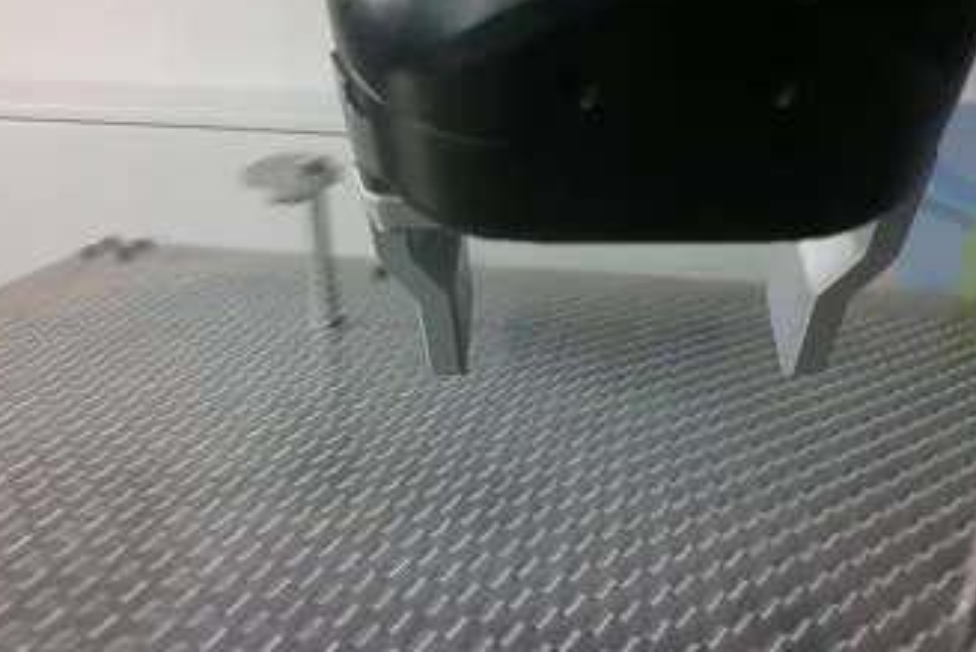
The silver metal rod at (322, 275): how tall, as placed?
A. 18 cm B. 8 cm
B.
